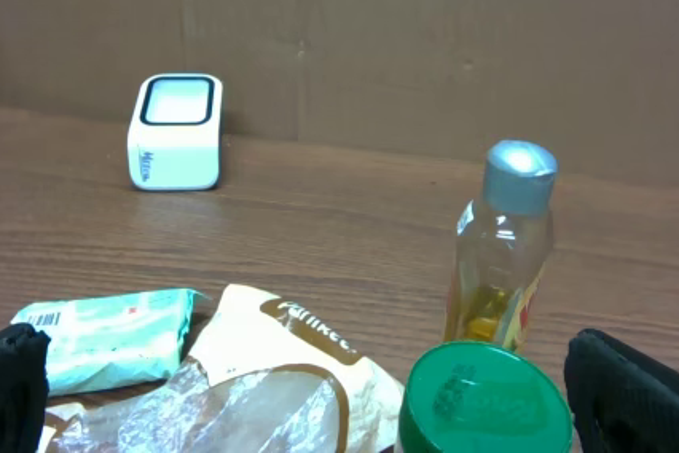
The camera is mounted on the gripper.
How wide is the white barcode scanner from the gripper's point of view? 8.9cm
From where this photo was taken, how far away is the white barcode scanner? 50.5cm
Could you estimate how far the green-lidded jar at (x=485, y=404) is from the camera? 20.6cm
